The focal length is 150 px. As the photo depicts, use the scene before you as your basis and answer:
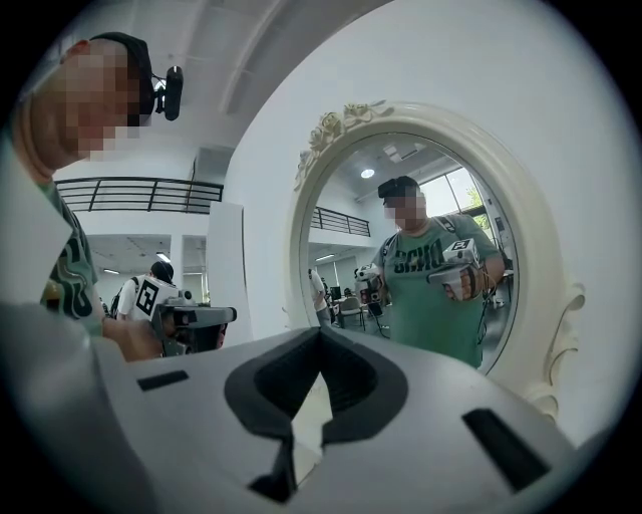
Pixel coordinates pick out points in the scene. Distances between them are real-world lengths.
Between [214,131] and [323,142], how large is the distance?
4.370 m

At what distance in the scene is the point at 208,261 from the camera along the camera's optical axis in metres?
0.869

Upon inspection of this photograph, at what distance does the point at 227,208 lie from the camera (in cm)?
102.7

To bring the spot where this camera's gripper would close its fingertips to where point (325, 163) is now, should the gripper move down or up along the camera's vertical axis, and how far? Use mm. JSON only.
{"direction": "up", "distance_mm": 280}

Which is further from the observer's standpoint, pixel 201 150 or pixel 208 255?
pixel 201 150

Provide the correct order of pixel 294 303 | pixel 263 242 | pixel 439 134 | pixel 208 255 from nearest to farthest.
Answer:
pixel 439 134, pixel 294 303, pixel 263 242, pixel 208 255

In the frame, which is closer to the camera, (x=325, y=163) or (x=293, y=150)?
(x=325, y=163)

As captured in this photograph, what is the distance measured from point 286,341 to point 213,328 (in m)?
0.192

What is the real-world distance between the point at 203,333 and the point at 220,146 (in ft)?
14.452

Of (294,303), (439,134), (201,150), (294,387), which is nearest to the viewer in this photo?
(294,387)

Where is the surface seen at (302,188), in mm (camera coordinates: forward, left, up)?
(380, 52, 181)

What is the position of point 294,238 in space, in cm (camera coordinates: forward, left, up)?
(42.9, 8.0, 5.1)

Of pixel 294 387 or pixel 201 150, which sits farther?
pixel 201 150

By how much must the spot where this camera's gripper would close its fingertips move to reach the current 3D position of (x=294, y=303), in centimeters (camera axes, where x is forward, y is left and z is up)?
(31.1, 7.2, -8.3)

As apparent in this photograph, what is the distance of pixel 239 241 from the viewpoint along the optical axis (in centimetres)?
104.2

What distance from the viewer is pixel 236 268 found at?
98.8 cm

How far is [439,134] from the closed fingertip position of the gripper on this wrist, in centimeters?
28.0

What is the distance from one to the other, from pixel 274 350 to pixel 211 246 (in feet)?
3.653

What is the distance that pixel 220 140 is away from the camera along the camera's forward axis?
105.84 inches

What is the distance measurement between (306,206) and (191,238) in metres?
3.367

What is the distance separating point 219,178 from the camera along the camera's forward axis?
9.952ft

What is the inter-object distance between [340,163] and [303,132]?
231 mm

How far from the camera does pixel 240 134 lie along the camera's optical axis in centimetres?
279.4

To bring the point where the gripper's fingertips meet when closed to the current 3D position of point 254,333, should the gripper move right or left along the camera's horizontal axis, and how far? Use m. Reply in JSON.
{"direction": "left", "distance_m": 0.452}

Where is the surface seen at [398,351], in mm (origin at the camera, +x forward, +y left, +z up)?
(69, -42, -52)

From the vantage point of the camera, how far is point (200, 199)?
2.639 meters

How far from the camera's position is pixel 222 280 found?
904mm
